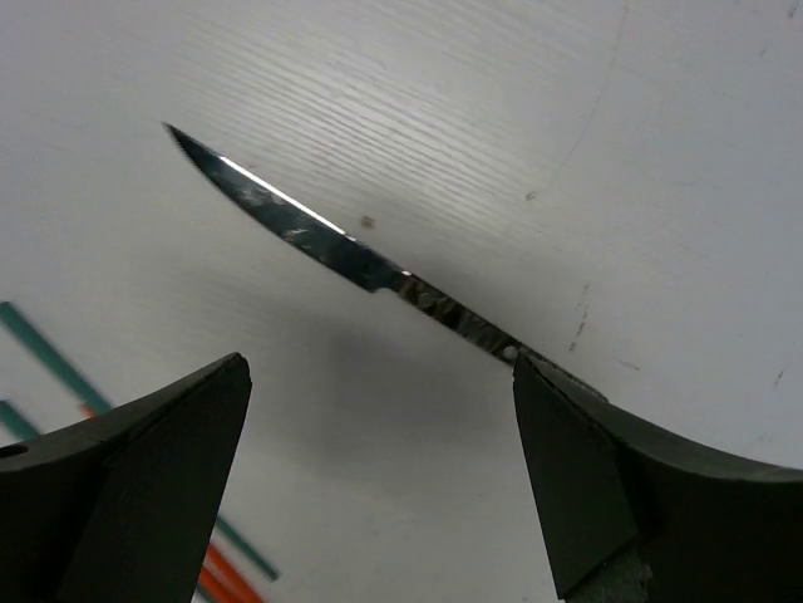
- State the lateral offset of the knife at pixel (291, 220) with respect to the gripper tips.
- Left: 45 millimetres
- Side of the green chopstick at pixel (20, 327) with respect to the end effector: left or right?
- Left
- How far forward along the gripper's pointing direction does the green chopstick at pixel (20, 327) sit relative to the gripper's fingertips?
- 59 millimetres
- What is the forward (approach-axis) distance from the jaw tips to the knife at pixel (291, 220)?
- 93 millimetres
